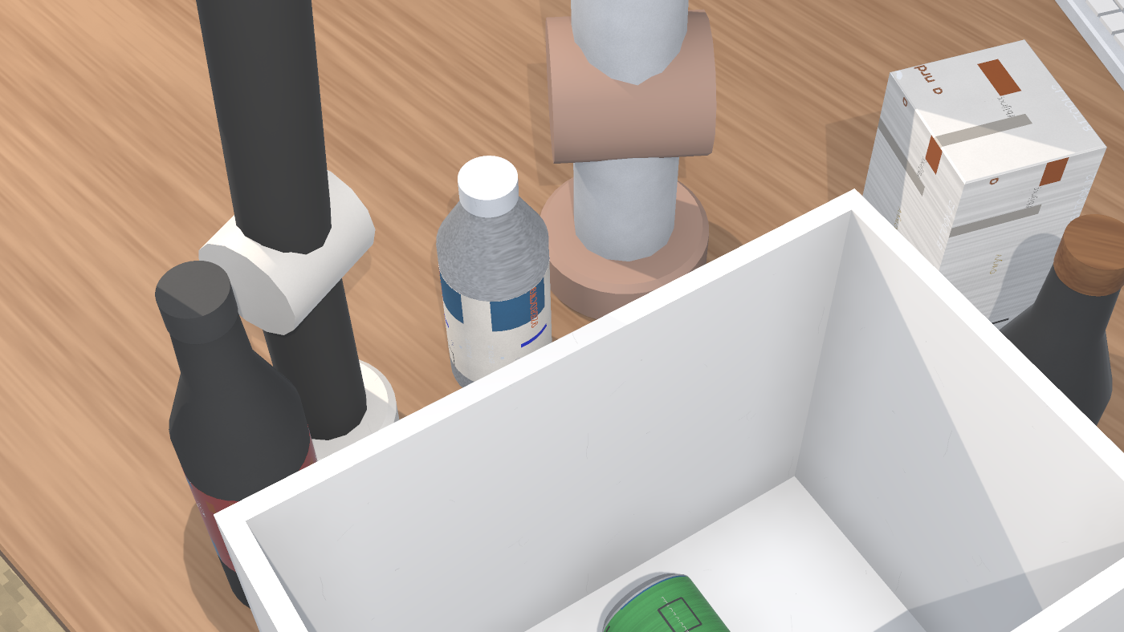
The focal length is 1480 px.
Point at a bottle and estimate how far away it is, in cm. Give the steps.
Location: (493, 272)
Opposite edges: (440, 275), (548, 262)
Apparent size = √((548 − 440)² + (275 − 262)²) = 109 px
Real size ≈ 5.7 cm
Depth = focal length × real size / apparent size = 1480 × 5.7 / 109 = 77.4 cm
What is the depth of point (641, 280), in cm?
84.8
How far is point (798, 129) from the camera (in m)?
0.968
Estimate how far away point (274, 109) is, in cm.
58.5
